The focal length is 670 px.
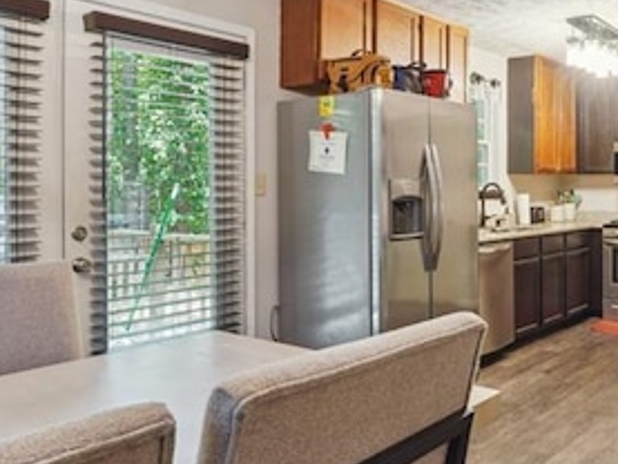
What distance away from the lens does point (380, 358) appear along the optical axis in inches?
33.3

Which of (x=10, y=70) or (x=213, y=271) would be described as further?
(x=213, y=271)

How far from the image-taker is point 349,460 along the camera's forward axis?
2.85ft

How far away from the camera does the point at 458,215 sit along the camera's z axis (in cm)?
378

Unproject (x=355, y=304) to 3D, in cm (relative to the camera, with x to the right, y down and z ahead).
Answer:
(25, 36, 337)

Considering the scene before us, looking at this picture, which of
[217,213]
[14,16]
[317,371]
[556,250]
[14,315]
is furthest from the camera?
[556,250]

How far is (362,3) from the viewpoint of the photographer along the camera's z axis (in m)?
3.75

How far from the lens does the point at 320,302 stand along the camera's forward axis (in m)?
3.54

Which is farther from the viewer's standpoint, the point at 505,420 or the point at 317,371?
the point at 505,420

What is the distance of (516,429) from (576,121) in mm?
3568

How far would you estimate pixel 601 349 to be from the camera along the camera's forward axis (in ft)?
14.6

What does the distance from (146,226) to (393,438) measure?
8.25ft

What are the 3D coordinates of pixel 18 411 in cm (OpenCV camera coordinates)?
(-57, 36, 156)

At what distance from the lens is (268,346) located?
198 cm

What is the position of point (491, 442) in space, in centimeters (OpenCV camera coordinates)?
(84, 96, 299)

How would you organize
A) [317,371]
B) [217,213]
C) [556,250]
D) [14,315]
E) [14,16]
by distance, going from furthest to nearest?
[556,250]
[217,213]
[14,16]
[14,315]
[317,371]

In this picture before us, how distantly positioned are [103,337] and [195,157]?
921 mm

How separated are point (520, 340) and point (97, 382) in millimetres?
3604

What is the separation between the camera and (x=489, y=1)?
379 centimetres

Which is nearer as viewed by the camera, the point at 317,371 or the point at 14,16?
the point at 317,371

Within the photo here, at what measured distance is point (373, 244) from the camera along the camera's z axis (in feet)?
10.8

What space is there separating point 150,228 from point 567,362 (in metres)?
2.71

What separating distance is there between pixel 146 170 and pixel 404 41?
5.74 feet
